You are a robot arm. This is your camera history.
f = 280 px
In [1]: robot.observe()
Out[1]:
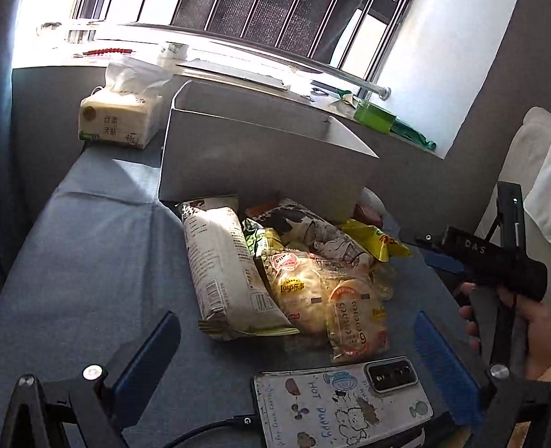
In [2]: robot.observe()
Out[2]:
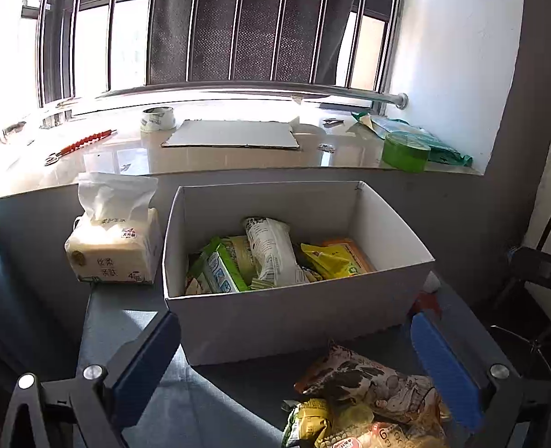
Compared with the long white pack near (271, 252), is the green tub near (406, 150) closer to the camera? No.
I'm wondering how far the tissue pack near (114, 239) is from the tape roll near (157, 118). Straight line: 380 millimeters.
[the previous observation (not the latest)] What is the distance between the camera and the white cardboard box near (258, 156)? Depth: 332 millimeters.
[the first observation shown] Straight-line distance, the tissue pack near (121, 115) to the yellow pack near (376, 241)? Around 429 millimeters.
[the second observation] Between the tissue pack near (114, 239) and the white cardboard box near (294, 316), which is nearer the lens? The white cardboard box, by the look of it.
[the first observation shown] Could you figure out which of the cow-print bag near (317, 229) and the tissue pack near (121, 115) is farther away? The tissue pack is the farther one.
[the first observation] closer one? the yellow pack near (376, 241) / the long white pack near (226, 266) It looks like the long white pack is nearer.
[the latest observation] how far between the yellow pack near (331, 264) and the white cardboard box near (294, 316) They're about 125 millimeters apart.
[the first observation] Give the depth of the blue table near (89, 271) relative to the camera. Depth: 216 millimeters.
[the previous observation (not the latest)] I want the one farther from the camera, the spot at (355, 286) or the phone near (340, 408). The spot at (355, 286) is further away.
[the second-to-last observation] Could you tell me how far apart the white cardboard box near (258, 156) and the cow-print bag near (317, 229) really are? roughly 113 millimeters
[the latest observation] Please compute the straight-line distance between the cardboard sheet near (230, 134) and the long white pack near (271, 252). Approximately 370 millimeters.
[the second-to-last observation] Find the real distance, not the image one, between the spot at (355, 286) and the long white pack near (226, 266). About 120 millimeters apart.
